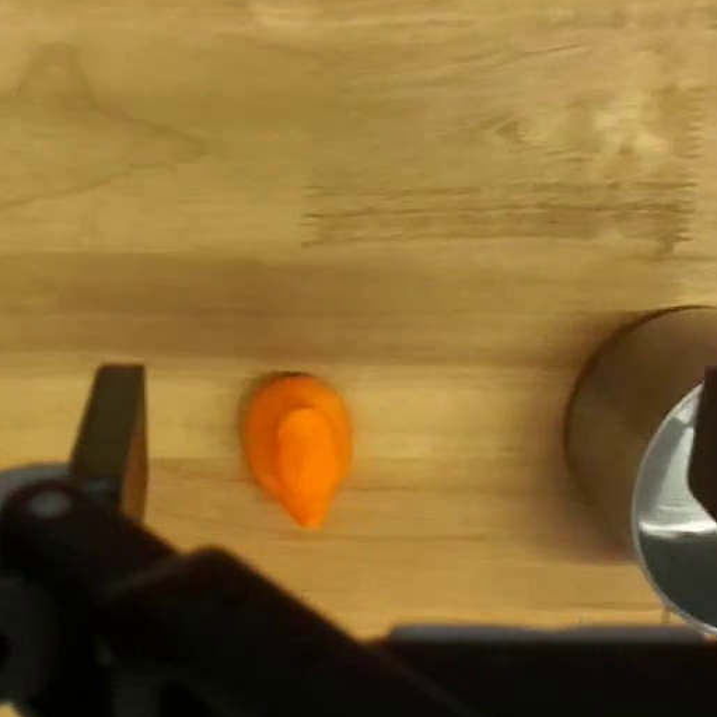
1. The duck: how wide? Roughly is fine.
About 4 centimetres.
